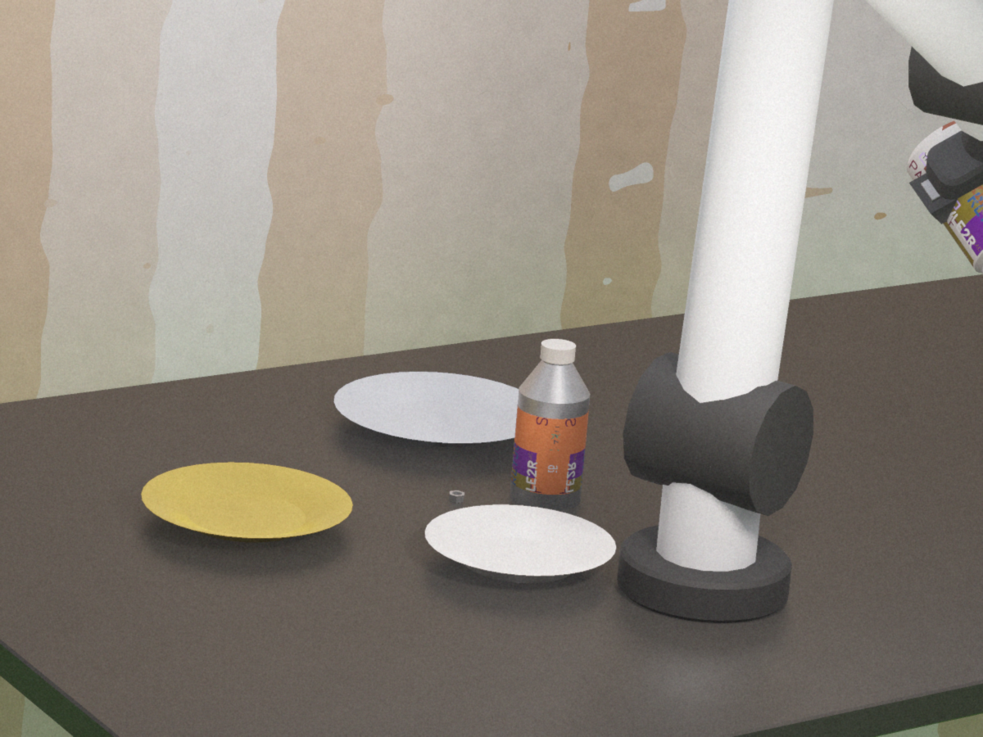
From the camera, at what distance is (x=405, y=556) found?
9.915 ft

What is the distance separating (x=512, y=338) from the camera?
360.6cm

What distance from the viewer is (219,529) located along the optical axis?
3.037m

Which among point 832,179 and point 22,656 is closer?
point 22,656

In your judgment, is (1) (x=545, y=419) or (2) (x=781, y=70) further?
(1) (x=545, y=419)

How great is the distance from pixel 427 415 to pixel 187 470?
307 mm

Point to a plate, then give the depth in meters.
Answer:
[520,542], 3.062 meters

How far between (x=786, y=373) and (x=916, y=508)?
0.371m

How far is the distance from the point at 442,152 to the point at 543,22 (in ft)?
0.557

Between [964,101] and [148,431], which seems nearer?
[964,101]

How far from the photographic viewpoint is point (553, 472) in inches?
123.63

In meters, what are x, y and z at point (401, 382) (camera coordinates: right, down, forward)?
(-0.085, 0.013, 3.407)

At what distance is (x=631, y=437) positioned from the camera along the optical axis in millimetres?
2937

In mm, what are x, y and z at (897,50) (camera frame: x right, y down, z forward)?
(445, -349, 3958)

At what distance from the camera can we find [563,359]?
312.5cm

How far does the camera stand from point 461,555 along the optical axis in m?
3.016

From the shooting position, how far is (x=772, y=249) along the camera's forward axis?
113.33 inches

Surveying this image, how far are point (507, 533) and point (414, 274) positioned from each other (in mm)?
662
